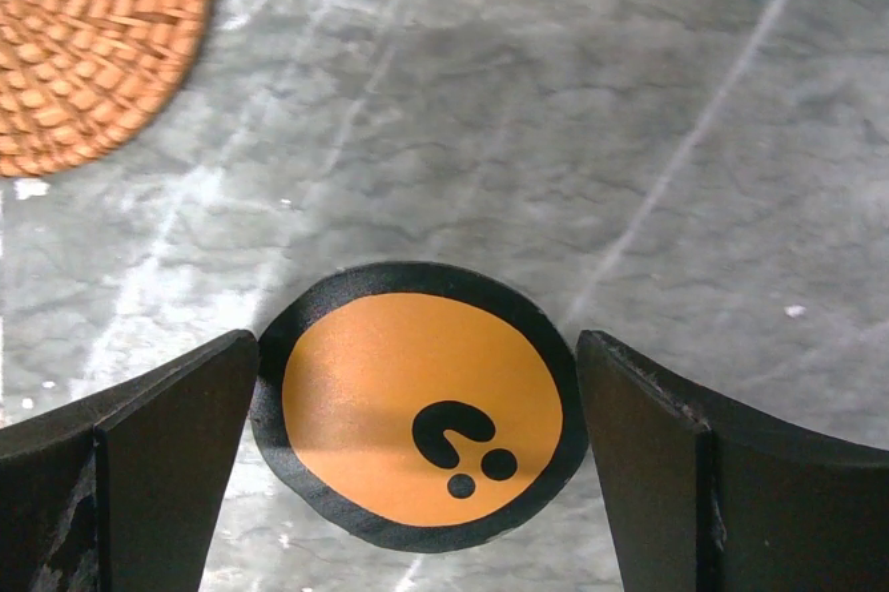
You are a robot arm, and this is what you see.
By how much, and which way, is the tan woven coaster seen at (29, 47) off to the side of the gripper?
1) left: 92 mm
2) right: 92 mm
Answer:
1) left: 92 mm
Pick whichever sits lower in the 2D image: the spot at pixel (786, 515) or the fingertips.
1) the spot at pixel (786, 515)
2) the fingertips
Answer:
1) the spot at pixel (786, 515)
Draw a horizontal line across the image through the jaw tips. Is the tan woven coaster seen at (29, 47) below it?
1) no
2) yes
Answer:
1) no
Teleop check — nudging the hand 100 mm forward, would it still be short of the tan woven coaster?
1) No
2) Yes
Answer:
1) No
